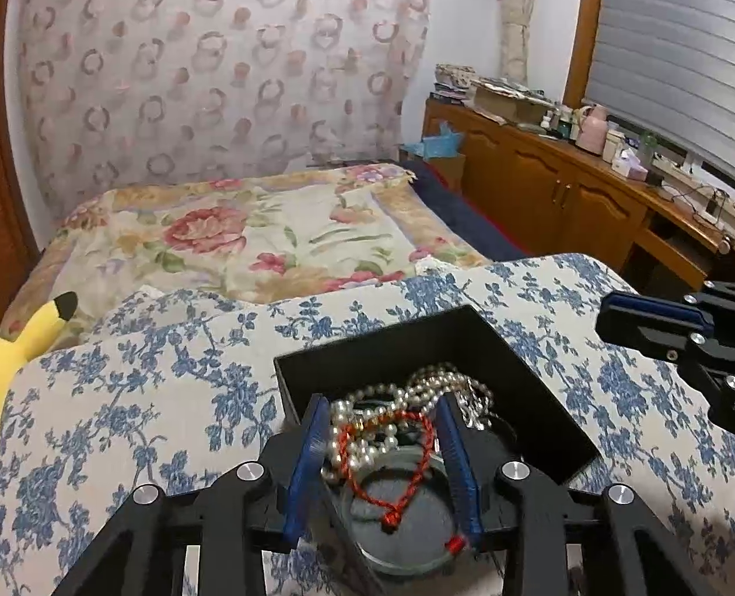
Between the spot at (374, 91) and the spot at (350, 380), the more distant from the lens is the spot at (374, 91).
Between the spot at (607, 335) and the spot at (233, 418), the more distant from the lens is the spot at (233, 418).
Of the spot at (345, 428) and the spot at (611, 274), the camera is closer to the spot at (345, 428).
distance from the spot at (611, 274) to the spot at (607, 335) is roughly 332mm
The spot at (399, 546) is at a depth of 155mm.
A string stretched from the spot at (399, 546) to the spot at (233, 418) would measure 128mm.
